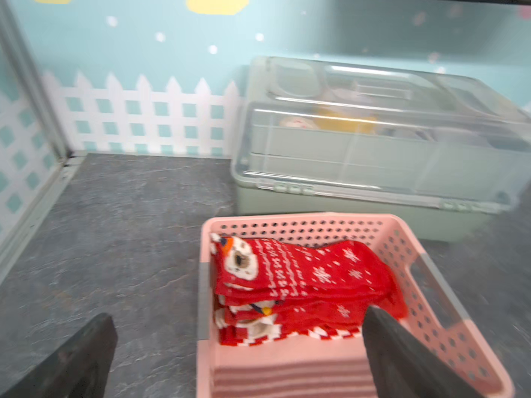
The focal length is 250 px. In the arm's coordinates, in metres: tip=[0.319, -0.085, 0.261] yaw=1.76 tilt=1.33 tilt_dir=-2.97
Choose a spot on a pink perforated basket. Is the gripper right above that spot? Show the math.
Pink perforated basket: pixel (300, 375)
Spot straight below the gripper: below the picture
Offset right in the picture ~ 0.088 m
Offset up in the picture ~ 0.050 m
Picture right, in the arm's axes = (cos(yaw), sin(yaw)) = (cos(1.76), sin(1.76)) = (-0.188, 0.982)
Picture up, in the arm's axes = (-sin(yaw), cos(yaw)) = (-0.982, -0.188)
Move = offset right * picture right + offset up * picture up = 0.088 * (-0.188, 0.982) + 0.050 * (-0.982, -0.188) = (-0.066, 0.077) m
Goal = tip + move = (0.319, -0.085) + (-0.066, 0.077) = (0.253, -0.008) m
Length of the move = sqrt((-0.066)**2 + 0.077**2) = 0.101 m
Lined up (within 0.02 m)? 0.101 >= 0.02, so no
